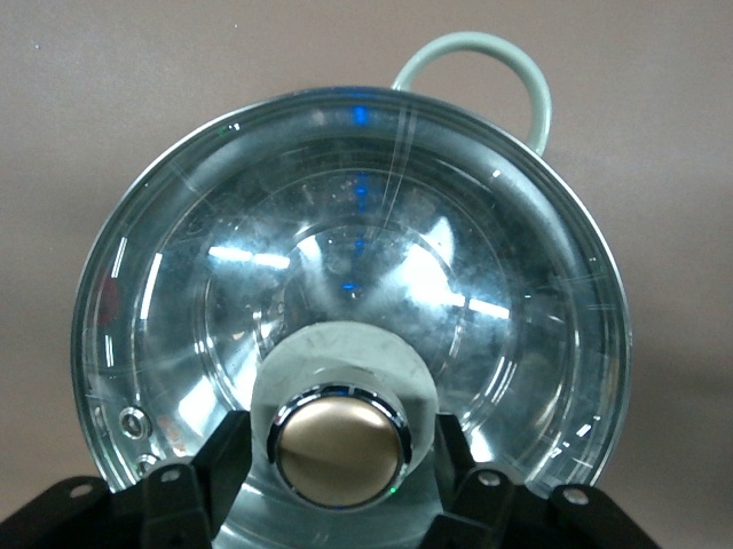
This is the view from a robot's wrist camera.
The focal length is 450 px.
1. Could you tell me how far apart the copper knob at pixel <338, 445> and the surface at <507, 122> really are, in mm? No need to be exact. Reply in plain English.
The surface at <507, 122> lies at a distance from the copper knob at pixel <338, 445> of about 250 mm.
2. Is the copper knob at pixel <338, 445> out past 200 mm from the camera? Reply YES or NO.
NO
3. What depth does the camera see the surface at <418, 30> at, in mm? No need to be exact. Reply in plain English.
The distance from the camera to the surface at <418, 30> is 289 mm.
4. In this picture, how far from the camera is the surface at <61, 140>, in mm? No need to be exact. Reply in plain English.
Along the camera's viewing axis, the surface at <61, 140> is 304 mm out.
